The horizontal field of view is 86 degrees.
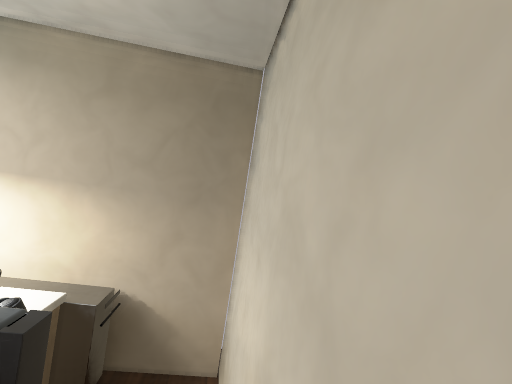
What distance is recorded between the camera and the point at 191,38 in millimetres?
2458

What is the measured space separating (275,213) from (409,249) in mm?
943

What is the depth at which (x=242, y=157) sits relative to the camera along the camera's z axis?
113.65 inches

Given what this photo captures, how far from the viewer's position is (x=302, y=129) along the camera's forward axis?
42.01 inches

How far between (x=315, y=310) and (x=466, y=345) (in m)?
0.426

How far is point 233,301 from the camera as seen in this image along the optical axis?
259.8 cm

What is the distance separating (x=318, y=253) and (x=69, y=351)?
2587 mm

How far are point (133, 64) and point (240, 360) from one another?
2.746 meters

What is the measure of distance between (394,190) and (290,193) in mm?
661

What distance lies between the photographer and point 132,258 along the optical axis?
9.103 feet

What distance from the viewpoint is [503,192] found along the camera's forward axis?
10.80 inches

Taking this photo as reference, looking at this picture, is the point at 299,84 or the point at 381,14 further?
the point at 299,84

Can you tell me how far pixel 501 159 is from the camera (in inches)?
11.07

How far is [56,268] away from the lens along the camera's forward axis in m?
2.689

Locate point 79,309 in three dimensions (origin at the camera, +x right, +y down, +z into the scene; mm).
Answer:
(-1459, 971, 2291)

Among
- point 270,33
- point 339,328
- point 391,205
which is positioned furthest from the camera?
point 270,33

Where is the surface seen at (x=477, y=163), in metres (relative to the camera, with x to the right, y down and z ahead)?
(0.246, -0.032, 0.307)

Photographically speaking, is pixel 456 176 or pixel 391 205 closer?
pixel 456 176

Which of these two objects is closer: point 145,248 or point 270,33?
point 270,33

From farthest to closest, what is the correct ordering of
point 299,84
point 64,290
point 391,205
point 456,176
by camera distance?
point 64,290, point 299,84, point 391,205, point 456,176

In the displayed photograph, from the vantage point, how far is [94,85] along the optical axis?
2.691 meters

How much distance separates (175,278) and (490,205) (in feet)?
9.494

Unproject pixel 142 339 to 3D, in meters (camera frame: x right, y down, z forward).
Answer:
(-1.149, 1.494, 2.806)
